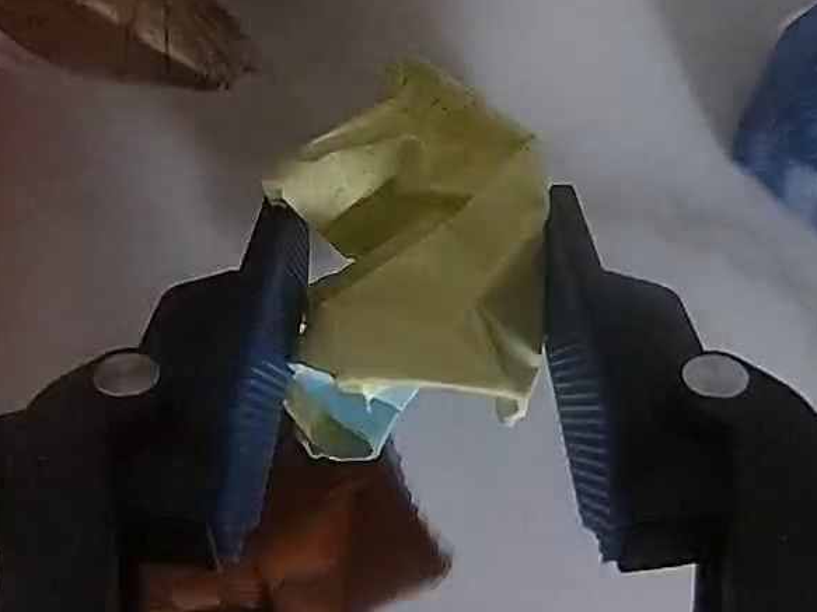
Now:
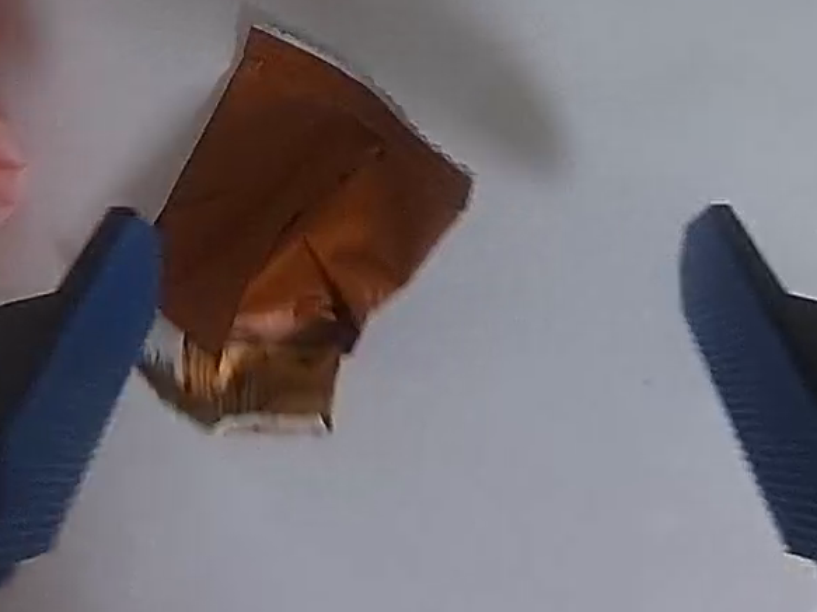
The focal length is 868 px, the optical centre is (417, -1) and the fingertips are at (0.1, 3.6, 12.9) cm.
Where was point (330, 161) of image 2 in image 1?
[306, 485]
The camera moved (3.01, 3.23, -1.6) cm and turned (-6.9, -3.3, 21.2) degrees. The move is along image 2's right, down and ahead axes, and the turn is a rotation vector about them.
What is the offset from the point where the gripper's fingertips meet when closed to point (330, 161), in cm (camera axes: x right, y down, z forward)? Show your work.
Match in image 1: (306, 485)
Lens distortion: too large to triangulate
Depth by eye: about 13.7 cm
Right of the camera = (x - centre x) * depth / focal length = (330 - 417) * 13.7 / 868 = -1.4 cm
Down from the camera = (y - centre y) * depth / focal length = (161 - (-1)) * 13.7 / 868 = 2.6 cm
From the fingertips = (right, down, depth) - fingertips = (-1.4, 2.6, 13.7) - (0.1, 3.6, 12.9) = (-1.5, -1.0, 0.8) cm
If I closed now, would that point be between the fingertips? maybe
